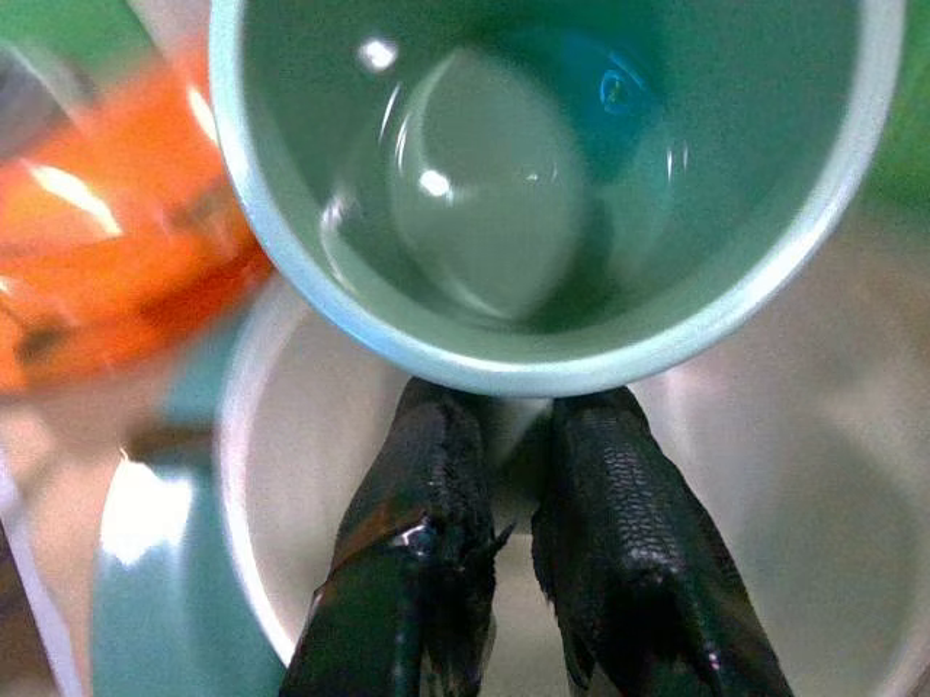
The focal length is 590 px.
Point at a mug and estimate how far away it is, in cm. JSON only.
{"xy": [551, 188], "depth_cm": 11.6}
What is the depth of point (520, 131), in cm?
11.6
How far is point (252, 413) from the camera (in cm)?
13.0
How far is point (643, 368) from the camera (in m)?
0.063
